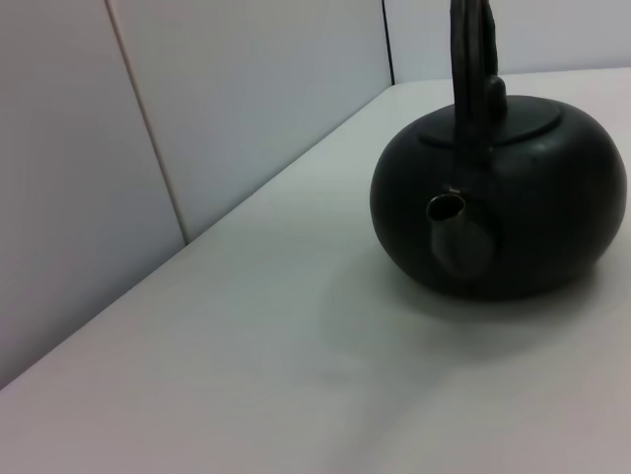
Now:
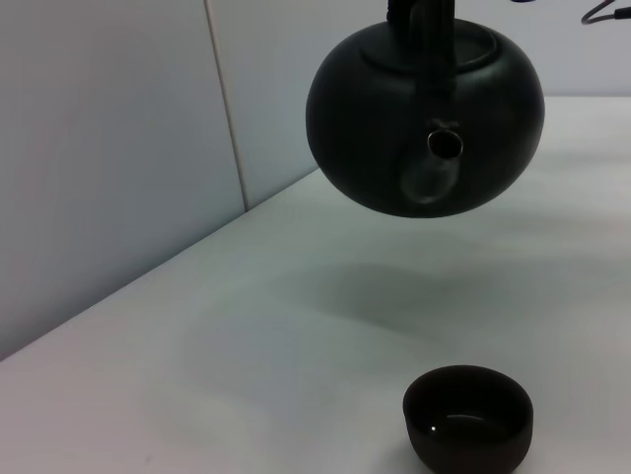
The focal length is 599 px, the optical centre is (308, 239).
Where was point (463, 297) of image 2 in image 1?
[458, 356]
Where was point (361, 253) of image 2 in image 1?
[325, 296]
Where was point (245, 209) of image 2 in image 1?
[186, 242]
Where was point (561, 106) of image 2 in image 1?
[535, 84]
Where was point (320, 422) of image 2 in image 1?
out of view
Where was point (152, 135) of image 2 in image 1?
[50, 171]
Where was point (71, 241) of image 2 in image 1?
out of view
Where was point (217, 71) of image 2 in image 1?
[130, 82]
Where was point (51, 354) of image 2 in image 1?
out of view
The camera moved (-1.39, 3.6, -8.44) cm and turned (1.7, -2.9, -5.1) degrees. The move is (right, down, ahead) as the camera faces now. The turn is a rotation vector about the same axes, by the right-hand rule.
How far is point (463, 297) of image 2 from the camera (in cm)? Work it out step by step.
Match in image 1: (458, 356)
Lens distortion: small
Corrected for the turn = (458, 356) rotated by (-1.7, 2.9, 5.1) degrees = (480, 391)
Parallax in y = 391 - 297 = 94 px
Pixels from centre = 391 - 239 = 152 px
Depth = (focal length · move down - pixels from centre · move ahead) / parallax = (599 · 3.6 - 152 · (-8.44)) / 94 = (2156.4 - (-1282.88)) / 94 = 3439.28 / 94 = 36.6 cm
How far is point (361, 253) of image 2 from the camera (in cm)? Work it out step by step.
Match in image 1: (325, 296)
Lens distortion: small
Corrected for the turn = (325, 296) rotated by (-1.7, 2.9, 5.1) degrees = (350, 317)
Parallax in y = 317 - 253 = 64 px
Pixels from centre = 317 - 239 = 78 px
Depth = (focal length · move down - pixels from centre · move ahead) / parallax = (599 · 3.6 - 78 · (-8.44)) / 64 = (2156.4 - (-658.32)) / 64 = 2814.72 / 64 = 44.0 cm
